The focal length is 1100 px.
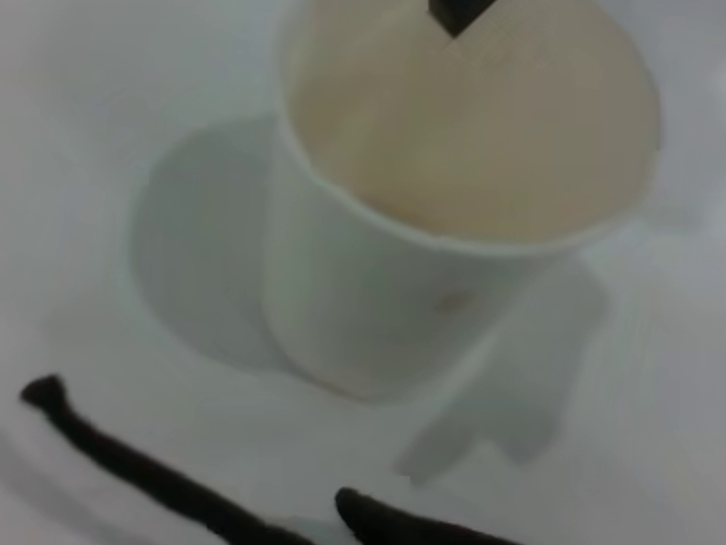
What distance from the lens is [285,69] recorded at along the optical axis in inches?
7.57

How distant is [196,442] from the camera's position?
235 millimetres

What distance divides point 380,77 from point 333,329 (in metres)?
0.052

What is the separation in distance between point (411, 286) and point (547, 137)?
4.8cm

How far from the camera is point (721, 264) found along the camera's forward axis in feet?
0.966

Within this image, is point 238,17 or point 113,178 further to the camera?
point 238,17

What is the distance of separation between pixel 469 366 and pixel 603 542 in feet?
0.159

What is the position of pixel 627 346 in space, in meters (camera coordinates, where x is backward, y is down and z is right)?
(-0.274, 0.018, 0.064)

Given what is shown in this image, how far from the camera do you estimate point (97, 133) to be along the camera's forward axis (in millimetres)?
267

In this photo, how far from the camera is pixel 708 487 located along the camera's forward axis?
260 mm

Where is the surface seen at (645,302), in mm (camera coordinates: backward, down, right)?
(-282, 8, 71)

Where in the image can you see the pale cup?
(469, 198)

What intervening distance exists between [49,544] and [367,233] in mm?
95

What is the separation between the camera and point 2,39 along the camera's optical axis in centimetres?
27.4

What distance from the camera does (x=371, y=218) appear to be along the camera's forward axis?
0.177 meters

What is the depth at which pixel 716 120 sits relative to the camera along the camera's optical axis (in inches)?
12.60

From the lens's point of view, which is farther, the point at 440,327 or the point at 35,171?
the point at 35,171

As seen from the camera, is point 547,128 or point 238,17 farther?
point 238,17
